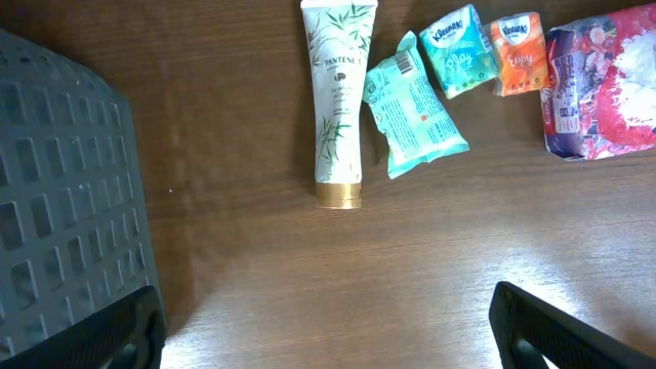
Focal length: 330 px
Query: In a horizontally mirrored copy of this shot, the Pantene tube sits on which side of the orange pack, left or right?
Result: right
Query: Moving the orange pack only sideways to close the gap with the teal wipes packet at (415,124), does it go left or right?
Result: left
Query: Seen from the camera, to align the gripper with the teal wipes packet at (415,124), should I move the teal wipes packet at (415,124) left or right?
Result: left
